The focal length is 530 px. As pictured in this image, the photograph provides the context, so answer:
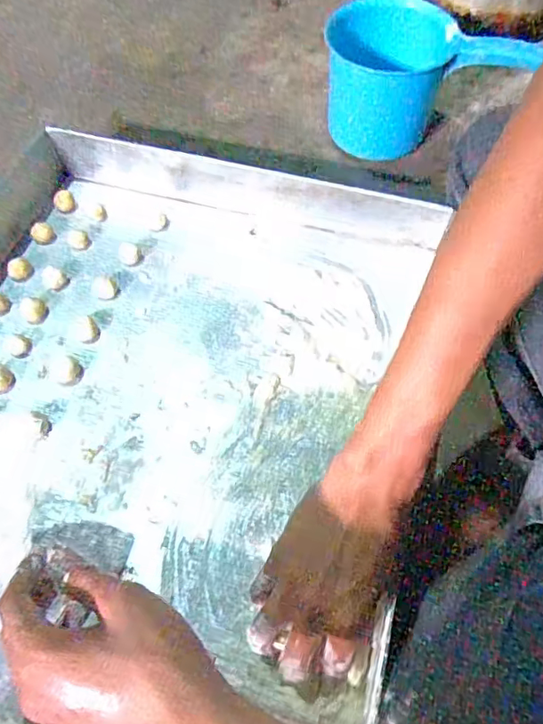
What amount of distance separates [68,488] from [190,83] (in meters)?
0.529

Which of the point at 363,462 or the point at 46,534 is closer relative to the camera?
the point at 363,462

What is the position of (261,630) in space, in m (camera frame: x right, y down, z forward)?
(-0.006, 0.167, 0.331)

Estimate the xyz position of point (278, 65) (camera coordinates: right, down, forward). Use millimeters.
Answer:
(9, -401, 719)

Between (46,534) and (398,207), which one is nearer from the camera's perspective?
(46,534)

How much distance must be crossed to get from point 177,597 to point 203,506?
7.0cm

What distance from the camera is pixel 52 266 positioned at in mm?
540

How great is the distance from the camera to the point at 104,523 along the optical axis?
42.4 centimetres

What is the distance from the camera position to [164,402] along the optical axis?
0.476m

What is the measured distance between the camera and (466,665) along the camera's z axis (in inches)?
12.17

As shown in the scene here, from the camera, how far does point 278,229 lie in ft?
1.875

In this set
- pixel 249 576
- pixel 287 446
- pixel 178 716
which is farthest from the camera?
pixel 287 446

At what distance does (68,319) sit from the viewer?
51.3 centimetres

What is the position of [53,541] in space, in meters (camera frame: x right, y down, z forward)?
(-0.169, 0.139, 0.412)

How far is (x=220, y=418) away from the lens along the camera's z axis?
18.45 inches

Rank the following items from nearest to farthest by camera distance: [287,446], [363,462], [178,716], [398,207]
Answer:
[178,716], [363,462], [287,446], [398,207]

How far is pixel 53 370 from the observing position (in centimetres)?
48.8

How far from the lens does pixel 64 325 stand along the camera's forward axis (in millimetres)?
510

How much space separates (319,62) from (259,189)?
301mm

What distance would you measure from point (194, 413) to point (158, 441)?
1.54 inches

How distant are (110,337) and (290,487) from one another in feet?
0.727

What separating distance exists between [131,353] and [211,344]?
0.247ft

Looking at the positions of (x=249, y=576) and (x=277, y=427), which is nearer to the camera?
(x=249, y=576)
